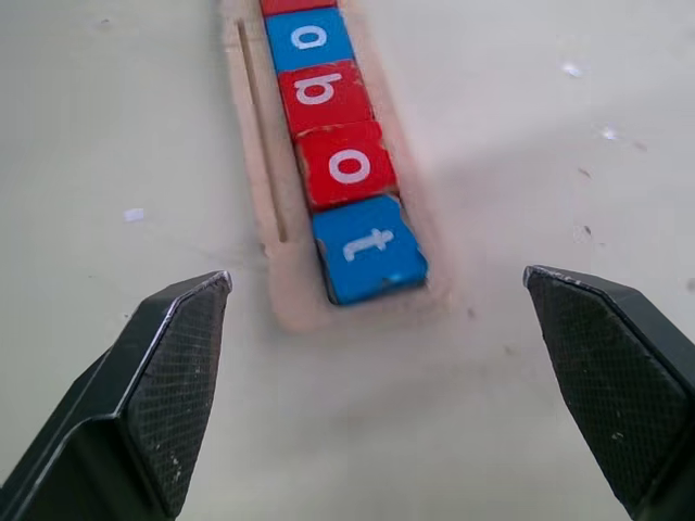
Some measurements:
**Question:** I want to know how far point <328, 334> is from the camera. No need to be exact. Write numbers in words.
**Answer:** one hundred thirty-nine millimetres

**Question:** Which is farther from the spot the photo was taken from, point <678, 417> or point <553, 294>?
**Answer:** point <553, 294>

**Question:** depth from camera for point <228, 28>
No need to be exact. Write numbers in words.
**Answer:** one hundred eighty-eight millimetres

